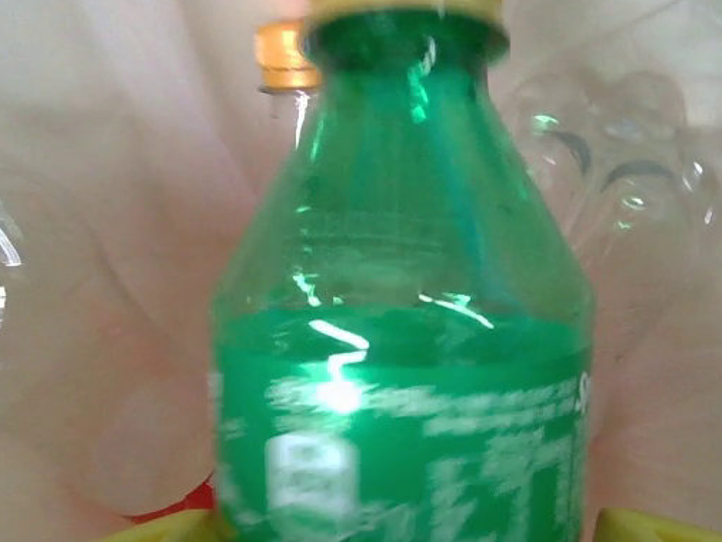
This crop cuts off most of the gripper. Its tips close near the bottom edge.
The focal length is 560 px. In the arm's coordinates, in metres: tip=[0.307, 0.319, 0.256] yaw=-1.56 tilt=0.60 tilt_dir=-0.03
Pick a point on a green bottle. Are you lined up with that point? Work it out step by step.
Green bottle: pixel (396, 411)
Spot straight below the gripper: (406, 538)
Offset right in the picture ≈ -0.002 m
Offset up in the picture ≈ 0.021 m
Picture right, in the arm's axes = (cos(yaw), sin(yaw)) = (cos(-1.56), sin(-1.56)) = (0.011, -1.000)
Picture up, in the arm's axes = (-sin(yaw), cos(yaw)) = (1.000, 0.011)
Move = offset right * picture right + offset up * picture up = -0.002 * (0.011, -1.000) + 0.021 * (1.000, 0.011) = (0.021, 0.002) m
Target = tip + move = (0.307, 0.319) + (0.021, 0.002) = (0.328, 0.321) m
Distance to move = sqrt(0.021^2 + 0.002^2) = 0.021 m
Lined up (within 0.02 m)? 0.021 >= 0.02, so no
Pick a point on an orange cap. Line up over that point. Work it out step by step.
Orange cap: pixel (283, 53)
Spot straight below the gripper: (406, 538)
Offset right in the picture ≈ -0.035 m
Offset up in the picture ≈ 0.129 m
Picture right, in the arm's axes = (cos(yaw), sin(yaw)) = (cos(-1.56), sin(-1.56)) = (0.011, -1.000)
Picture up, in the arm's axes = (-sin(yaw), cos(yaw)) = (1.000, 0.011)
Move = offset right * picture right + offset up * picture up = -0.035 * (0.011, -1.000) + 0.129 * (1.000, 0.011) = (0.129, 0.036) m
Target = tip + move = (0.307, 0.319) + (0.129, 0.036) = (0.436, 0.355) m
Distance to move = sqrt(0.129^2 + 0.036^2) = 0.134 m
Lined up already (within 0.02 m)? 0.134 >= 0.02, so no
